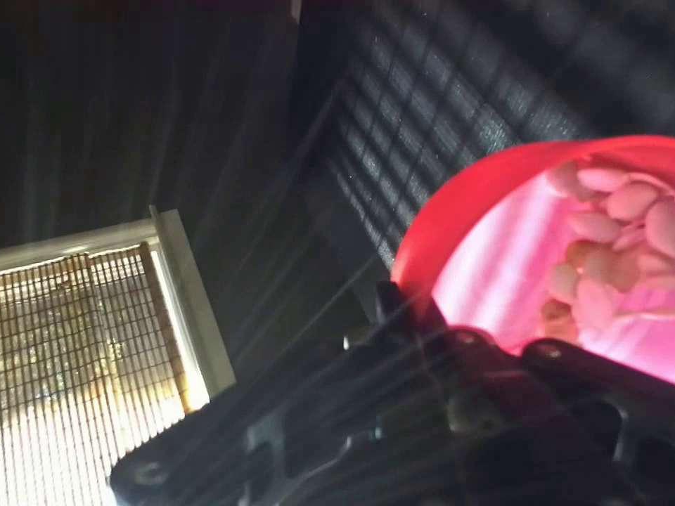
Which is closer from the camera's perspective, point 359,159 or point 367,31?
point 367,31

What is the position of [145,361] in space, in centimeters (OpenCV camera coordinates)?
(-54.9, 31.1, 144.9)

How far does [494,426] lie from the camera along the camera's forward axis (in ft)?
0.314

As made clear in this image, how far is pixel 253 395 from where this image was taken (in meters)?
0.104

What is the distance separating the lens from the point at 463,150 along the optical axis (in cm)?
54.6

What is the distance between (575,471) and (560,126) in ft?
1.324

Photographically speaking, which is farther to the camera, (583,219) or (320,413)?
(583,219)

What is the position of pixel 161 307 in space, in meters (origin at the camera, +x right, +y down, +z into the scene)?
(-0.543, 0.168, 1.561)

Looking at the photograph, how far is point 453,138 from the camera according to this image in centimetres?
55.6

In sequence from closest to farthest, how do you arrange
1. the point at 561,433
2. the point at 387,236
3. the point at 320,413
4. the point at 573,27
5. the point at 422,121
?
1. the point at 561,433
2. the point at 320,413
3. the point at 573,27
4. the point at 422,121
5. the point at 387,236

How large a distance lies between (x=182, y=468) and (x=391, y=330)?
0.066 meters

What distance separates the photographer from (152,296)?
1577mm

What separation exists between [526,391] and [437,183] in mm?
520

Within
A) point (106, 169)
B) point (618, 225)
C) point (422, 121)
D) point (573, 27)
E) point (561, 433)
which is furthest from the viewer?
point (106, 169)

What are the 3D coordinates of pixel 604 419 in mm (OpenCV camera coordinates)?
(54, 34, 108)

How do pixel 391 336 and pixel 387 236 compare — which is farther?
pixel 387 236

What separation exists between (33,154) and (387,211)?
1198 millimetres

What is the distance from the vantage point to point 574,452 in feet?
0.268

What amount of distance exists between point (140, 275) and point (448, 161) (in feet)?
4.227

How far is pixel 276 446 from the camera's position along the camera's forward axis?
0.104 m

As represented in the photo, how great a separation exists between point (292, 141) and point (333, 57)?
0.886ft

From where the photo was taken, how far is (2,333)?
55.64 inches

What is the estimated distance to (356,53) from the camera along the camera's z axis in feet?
2.286
